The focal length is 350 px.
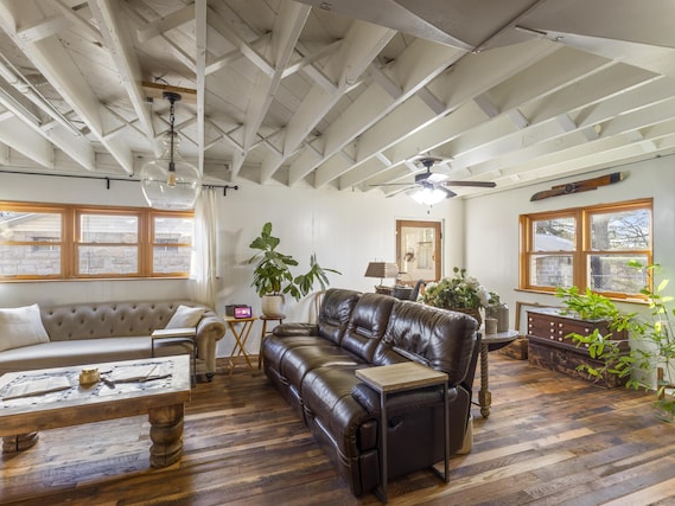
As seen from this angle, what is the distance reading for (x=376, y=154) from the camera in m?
3.66

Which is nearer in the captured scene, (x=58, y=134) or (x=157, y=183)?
(x=157, y=183)

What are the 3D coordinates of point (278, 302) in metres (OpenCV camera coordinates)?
(-0.75, 0.63, 4.50)

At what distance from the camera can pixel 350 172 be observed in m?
5.19

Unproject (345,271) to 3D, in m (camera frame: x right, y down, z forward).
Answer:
(0.13, 0.30, 5.64)

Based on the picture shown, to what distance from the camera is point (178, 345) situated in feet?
12.6

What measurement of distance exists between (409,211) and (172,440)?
4812mm

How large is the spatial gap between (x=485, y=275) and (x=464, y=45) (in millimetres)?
5328

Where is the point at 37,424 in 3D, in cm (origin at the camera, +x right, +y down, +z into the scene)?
(-173, 99, 204)

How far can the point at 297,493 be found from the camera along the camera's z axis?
2.10 metres

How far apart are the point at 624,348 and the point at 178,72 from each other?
17.0 ft

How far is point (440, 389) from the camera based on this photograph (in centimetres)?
222

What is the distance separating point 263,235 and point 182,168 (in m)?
2.27

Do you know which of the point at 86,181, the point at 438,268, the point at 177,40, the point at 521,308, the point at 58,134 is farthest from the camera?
the point at 438,268

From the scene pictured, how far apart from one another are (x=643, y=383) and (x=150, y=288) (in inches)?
234

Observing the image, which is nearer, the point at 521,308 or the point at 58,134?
the point at 58,134

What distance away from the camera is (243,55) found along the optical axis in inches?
76.1

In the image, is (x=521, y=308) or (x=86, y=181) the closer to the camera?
(x=86, y=181)

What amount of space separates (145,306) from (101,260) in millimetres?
852

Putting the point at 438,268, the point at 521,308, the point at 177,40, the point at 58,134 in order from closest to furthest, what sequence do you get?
the point at 177,40 → the point at 58,134 → the point at 521,308 → the point at 438,268

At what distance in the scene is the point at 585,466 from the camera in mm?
2392

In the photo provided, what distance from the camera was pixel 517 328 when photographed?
17.8 feet

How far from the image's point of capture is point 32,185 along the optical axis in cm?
418
